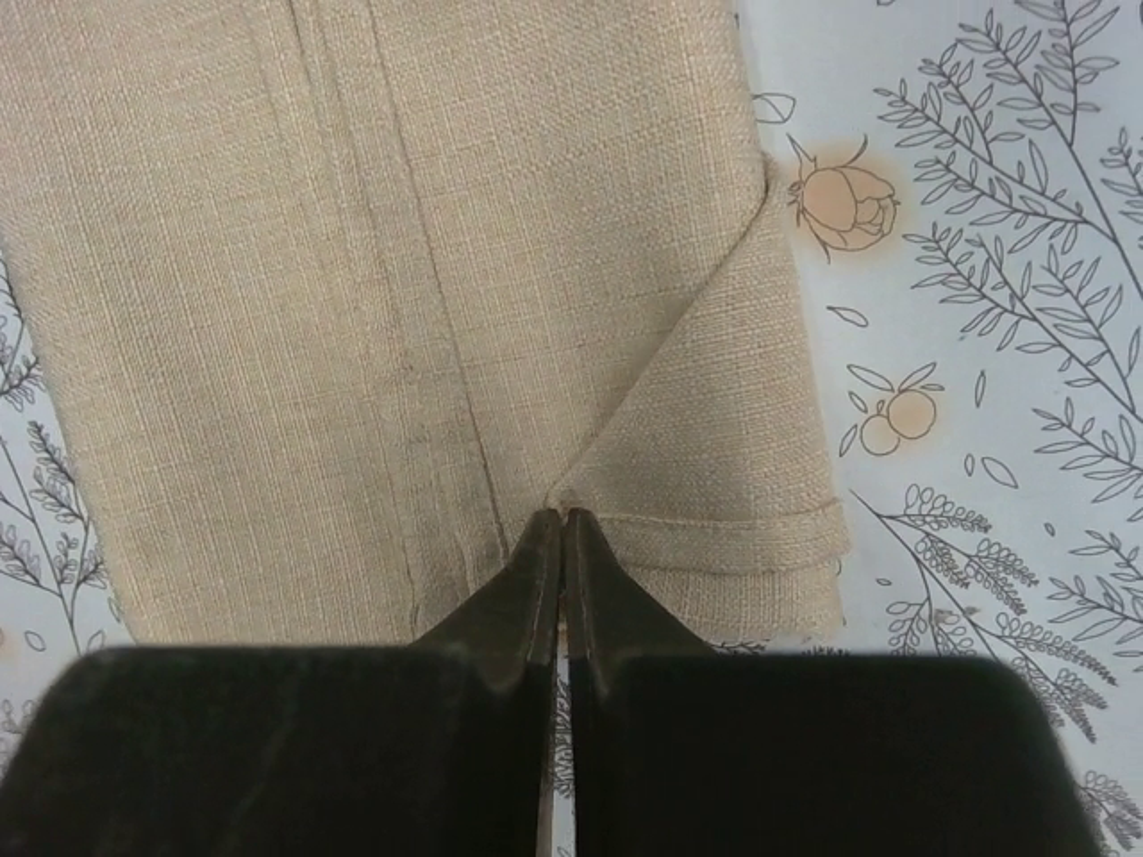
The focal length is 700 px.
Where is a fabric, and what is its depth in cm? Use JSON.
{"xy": [383, 277], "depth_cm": 14.5}
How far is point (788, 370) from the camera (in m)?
0.136
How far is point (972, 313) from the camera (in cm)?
13.9
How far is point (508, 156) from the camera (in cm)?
13.6
